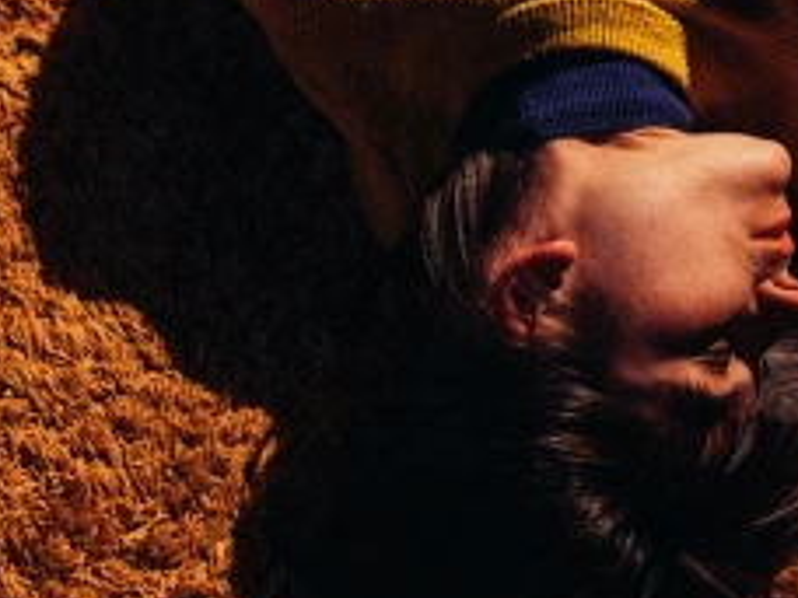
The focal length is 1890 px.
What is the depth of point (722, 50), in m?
1.177
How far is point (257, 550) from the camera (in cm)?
130.1
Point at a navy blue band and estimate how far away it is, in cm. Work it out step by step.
Pixel: (572, 103)
Opposite edges: (467, 113), (680, 92)
Apparent size = √((680 - 467)² + (113 - 92)²) = 214 px
Actual size ≈ 12.7 cm
Distance from the camera = focal length × actual size / apparent size = 1890 × 12.7 / 214 = 112.2 cm
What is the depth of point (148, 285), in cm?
134.4
